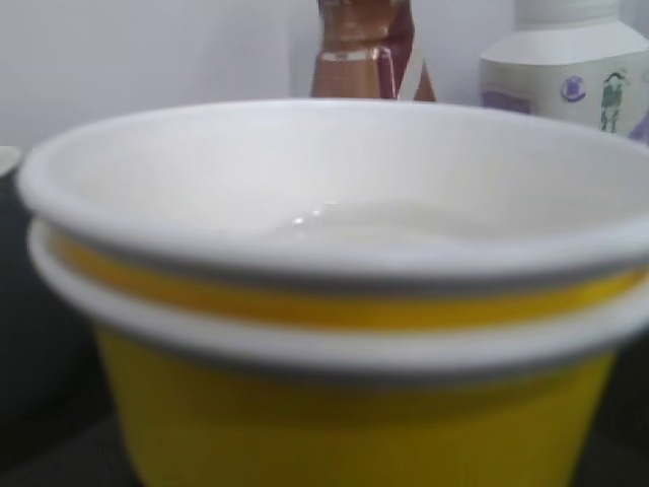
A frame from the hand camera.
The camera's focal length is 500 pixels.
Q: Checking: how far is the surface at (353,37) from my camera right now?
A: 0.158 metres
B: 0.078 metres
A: A
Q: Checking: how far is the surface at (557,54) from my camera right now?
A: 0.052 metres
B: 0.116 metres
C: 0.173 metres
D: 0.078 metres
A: C
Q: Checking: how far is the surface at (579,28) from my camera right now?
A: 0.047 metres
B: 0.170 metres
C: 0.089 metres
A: B
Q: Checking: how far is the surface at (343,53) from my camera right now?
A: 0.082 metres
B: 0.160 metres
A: B
